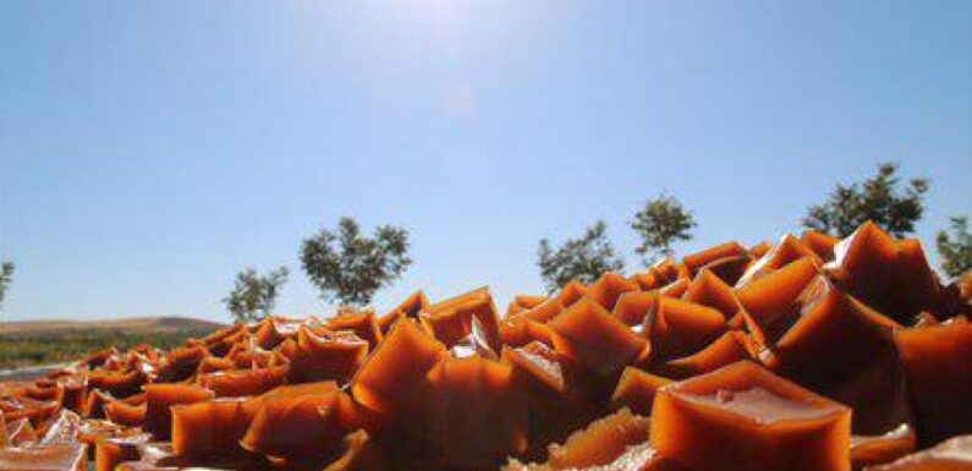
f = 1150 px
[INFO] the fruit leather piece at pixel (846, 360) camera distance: 364 mm.
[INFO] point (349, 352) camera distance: 469 mm.
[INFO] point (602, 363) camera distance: 403 mm.
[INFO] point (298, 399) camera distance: 416 mm.
